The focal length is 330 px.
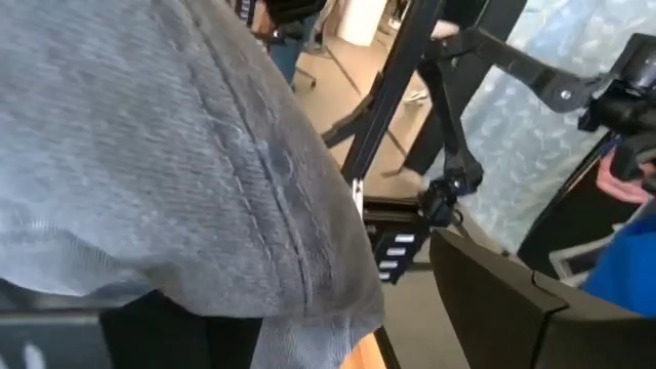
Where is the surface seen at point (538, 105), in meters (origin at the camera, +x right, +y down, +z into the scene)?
(1.334, -0.532, 2.110)

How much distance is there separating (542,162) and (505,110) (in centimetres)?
45.0

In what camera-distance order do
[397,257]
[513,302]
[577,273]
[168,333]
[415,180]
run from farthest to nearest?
[415,180], [577,273], [397,257], [513,302], [168,333]

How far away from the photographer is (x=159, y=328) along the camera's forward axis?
0.043 meters

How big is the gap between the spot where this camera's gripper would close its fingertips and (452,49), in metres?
0.571

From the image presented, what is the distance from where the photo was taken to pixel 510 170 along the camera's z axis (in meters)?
2.264

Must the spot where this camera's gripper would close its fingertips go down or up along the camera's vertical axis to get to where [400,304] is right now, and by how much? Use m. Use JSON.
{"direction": "down", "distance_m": 0.559}

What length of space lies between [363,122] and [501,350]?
0.480 meters

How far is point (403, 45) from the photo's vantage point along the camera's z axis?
44.5 cm

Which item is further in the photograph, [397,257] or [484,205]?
[484,205]

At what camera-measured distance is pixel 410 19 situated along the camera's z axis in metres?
0.425

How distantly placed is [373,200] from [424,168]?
2033 millimetres

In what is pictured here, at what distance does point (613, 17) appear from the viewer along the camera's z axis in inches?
71.42

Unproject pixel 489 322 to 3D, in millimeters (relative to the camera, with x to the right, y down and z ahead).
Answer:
(37, 31, 77)

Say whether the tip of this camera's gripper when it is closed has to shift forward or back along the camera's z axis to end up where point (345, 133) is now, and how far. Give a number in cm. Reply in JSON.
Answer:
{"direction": "forward", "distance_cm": 43.6}

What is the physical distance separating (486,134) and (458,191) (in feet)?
6.478

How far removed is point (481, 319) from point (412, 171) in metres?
2.775

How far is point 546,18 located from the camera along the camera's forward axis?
2053 millimetres

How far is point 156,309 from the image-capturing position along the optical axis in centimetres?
5.8

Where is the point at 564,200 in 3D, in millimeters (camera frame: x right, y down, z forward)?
(1416, 75, 1992)

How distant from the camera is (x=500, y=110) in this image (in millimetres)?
2321

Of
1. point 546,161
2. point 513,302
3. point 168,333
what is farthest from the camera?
point 546,161

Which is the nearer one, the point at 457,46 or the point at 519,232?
the point at 457,46

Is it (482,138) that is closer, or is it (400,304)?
(400,304)

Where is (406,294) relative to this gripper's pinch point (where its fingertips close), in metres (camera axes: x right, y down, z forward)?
(0.381, 0.531, 1.599)

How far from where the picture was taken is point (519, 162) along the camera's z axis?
2214 mm
